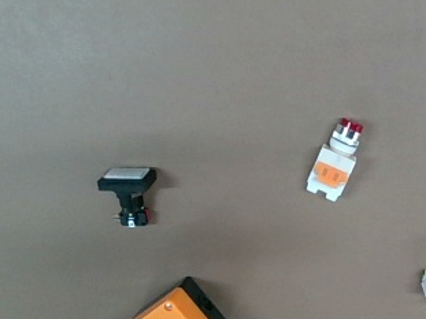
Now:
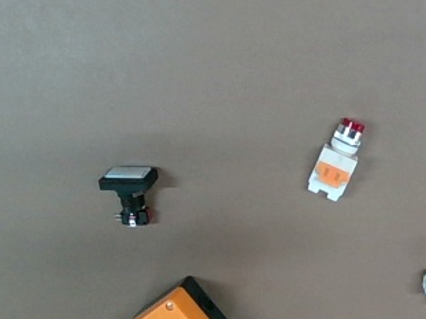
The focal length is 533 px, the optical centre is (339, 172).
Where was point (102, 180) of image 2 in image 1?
[100, 180]
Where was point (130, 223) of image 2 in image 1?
[129, 224]
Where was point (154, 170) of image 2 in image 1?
[152, 171]
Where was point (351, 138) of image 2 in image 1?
[349, 138]
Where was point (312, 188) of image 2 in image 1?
[311, 188]
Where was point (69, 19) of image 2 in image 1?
[67, 20]
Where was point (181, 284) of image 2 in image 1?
[180, 284]
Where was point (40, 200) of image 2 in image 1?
[39, 201]
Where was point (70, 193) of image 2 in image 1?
[69, 194]
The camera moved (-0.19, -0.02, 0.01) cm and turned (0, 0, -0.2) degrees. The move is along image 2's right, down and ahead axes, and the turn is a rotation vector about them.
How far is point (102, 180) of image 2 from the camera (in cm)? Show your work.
Same point in image 1: (100, 180)
Lens distortion: small
Without the rotation = (100, 180) rotated by (0, 0, 0.2) degrees = (100, 179)
Shift in x = 100 − 102 = -2 px, too small to triangulate
Estimated depth ≈ 52.4 cm
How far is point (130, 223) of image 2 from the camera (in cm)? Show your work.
Same point in image 1: (129, 224)
Lens distortion: small
Without the rotation = (129, 224) rotated by (0, 0, 0.2) degrees = (129, 223)
Shift in x = 129 − 130 = -1 px, too small to triangulate
Estimated depth ≈ 54.1 cm
